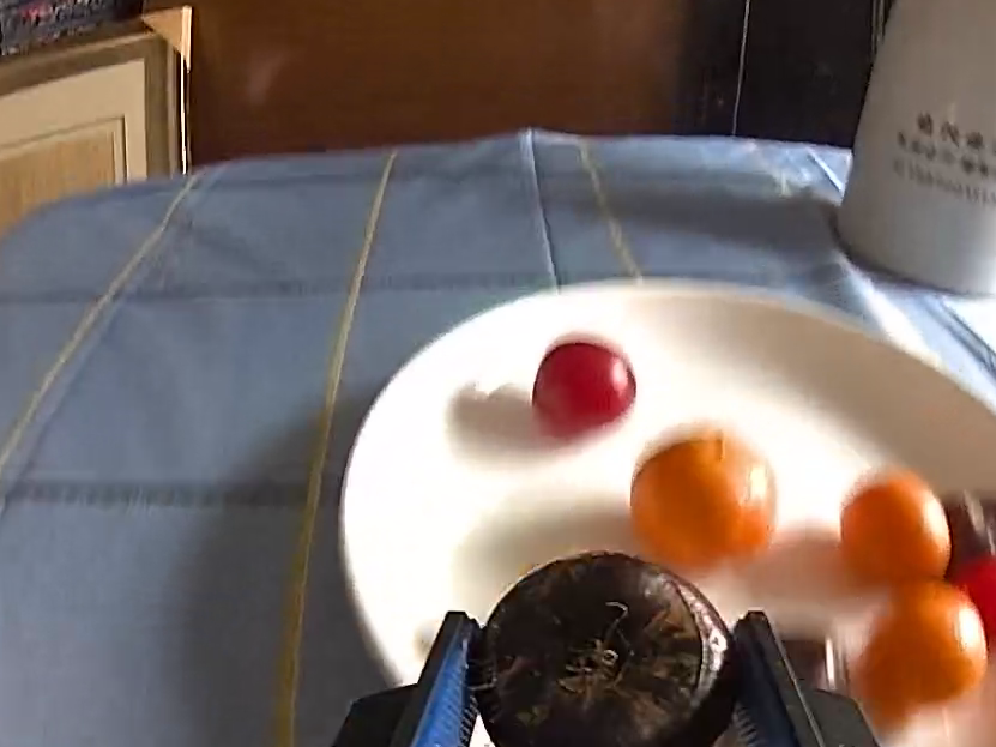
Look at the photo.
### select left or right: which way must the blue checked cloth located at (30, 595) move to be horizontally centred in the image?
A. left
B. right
B.

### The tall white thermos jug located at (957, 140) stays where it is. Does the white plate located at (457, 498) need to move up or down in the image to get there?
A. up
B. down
A.

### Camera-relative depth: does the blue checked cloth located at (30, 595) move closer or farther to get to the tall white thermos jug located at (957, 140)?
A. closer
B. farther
B.

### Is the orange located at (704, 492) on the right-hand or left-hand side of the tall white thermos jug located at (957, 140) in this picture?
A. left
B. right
A.

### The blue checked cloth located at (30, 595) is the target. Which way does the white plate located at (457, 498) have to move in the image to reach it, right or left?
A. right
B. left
B.

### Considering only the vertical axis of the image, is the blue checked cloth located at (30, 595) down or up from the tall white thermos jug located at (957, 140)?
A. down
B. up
A.

